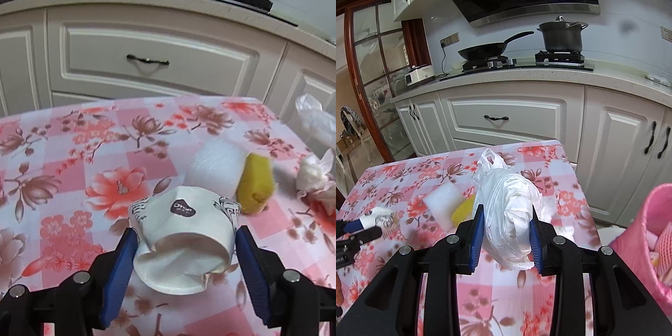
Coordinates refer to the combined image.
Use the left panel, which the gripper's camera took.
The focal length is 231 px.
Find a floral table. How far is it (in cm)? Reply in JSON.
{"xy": [1, 192], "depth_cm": 21.5}
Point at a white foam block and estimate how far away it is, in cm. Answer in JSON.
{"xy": [218, 166], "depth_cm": 22.2}
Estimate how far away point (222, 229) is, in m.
0.109
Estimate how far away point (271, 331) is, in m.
0.172
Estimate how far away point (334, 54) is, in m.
0.474
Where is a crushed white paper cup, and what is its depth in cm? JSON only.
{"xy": [184, 233], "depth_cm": 10.0}
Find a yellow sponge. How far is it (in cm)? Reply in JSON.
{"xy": [255, 188], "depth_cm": 23.6}
